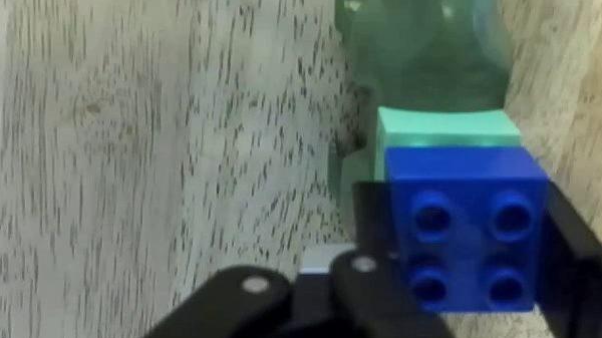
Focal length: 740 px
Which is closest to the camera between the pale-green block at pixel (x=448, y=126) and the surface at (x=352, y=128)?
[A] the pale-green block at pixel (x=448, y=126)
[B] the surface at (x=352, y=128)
A
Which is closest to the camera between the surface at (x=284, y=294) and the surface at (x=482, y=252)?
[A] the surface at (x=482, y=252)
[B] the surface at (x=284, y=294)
B
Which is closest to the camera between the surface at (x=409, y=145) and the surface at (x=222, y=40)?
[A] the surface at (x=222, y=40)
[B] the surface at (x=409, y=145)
B
